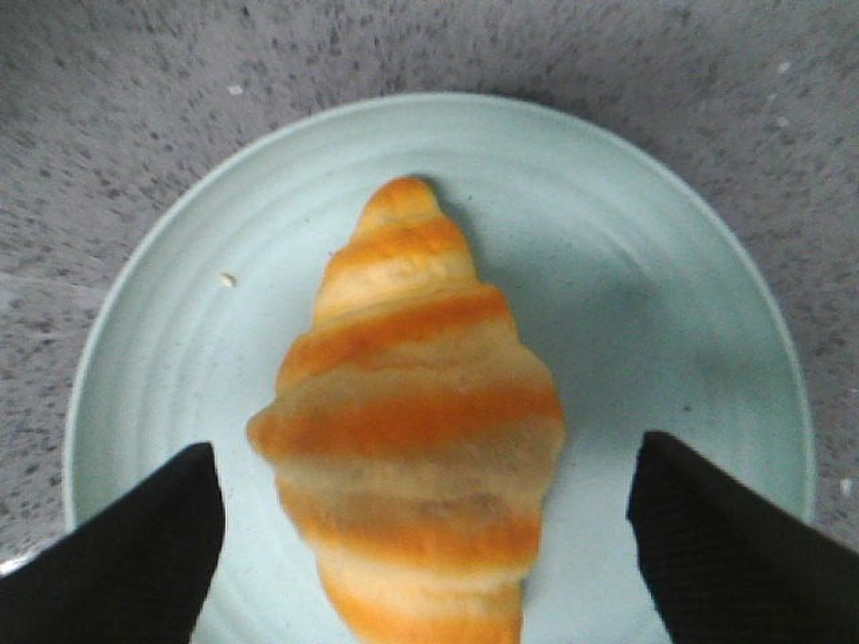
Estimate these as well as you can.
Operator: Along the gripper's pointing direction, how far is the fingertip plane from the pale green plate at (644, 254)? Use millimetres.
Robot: Looks like 100mm.
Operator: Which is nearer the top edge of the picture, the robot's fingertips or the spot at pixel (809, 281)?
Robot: The spot at pixel (809, 281) is nearer the top of the picture than the robot's fingertips.
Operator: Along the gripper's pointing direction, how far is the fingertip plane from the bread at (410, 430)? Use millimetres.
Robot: Looks like 40mm.
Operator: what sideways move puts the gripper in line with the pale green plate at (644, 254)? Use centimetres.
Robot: Maybe 6.7cm right.
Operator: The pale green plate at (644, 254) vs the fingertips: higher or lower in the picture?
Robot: The pale green plate at (644, 254) is higher in the picture.
